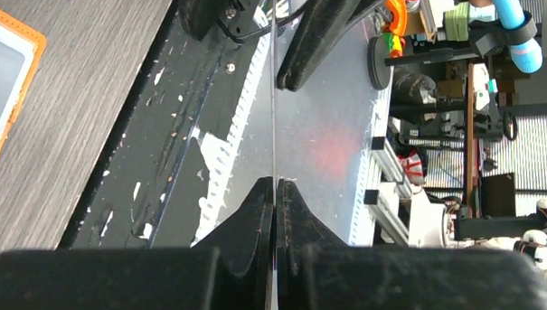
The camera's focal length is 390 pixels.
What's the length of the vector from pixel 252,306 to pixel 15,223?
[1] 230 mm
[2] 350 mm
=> [1]
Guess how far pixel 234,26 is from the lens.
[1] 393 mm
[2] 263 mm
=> [1]
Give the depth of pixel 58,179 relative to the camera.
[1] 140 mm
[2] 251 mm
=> [2]
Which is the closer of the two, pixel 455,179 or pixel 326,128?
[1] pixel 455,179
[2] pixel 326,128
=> [2]
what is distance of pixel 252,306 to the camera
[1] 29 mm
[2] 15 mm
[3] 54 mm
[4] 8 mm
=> [3]
